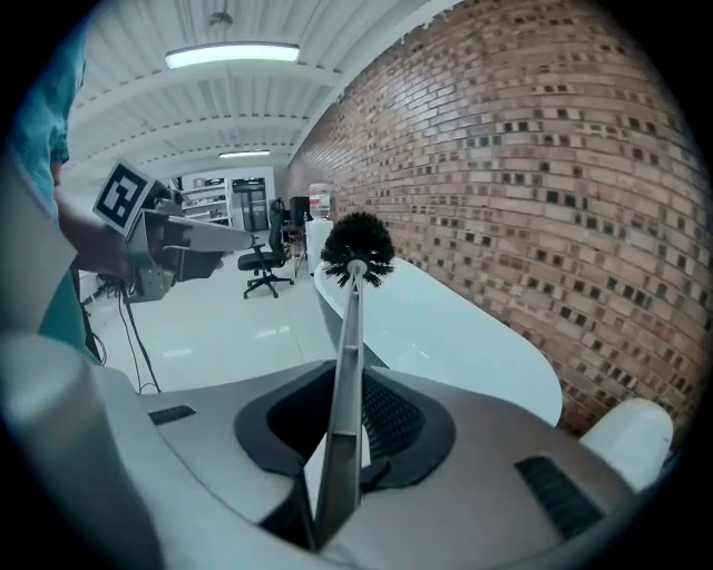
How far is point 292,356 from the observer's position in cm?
110.8

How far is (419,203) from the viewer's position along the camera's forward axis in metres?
1.005

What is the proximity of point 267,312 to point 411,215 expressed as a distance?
1591 millimetres

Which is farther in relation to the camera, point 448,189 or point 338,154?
point 338,154

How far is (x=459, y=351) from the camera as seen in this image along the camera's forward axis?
0.726 metres

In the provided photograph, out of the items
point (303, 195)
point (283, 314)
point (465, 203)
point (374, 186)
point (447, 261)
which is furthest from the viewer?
point (303, 195)

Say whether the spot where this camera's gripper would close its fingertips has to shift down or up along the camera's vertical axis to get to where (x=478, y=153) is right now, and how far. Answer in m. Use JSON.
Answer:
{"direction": "up", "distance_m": 0.666}

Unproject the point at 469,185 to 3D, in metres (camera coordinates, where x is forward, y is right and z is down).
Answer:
(0.694, 0.597, -0.474)

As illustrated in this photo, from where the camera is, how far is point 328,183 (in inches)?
86.11

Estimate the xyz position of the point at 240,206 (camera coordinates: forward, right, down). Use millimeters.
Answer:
(4095, -3226, -2055)

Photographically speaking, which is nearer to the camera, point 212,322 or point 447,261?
point 447,261

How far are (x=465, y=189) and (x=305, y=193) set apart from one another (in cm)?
323.0

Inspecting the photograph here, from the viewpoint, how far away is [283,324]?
1445 millimetres

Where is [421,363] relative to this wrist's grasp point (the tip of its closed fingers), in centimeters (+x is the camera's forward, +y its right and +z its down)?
(74.0, 39.4, 42.7)

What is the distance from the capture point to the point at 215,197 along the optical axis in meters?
3.608

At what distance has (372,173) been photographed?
1.336 m

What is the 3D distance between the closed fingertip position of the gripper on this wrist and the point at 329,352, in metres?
1.184

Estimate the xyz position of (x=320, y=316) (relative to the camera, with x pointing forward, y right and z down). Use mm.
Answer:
(1588, -313, 374)

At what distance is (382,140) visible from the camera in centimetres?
112.5

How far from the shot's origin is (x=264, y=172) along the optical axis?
4.114 meters

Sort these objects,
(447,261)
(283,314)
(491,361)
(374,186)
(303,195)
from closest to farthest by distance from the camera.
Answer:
(491,361), (447,261), (374,186), (283,314), (303,195)

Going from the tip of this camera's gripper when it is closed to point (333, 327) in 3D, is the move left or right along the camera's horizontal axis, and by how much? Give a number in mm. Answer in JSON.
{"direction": "left", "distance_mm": 84}

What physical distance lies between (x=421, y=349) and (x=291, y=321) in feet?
3.767

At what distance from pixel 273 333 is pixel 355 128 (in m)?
2.107

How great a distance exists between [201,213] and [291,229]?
3.433m

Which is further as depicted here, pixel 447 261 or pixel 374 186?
pixel 374 186

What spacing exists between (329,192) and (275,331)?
168.1 cm
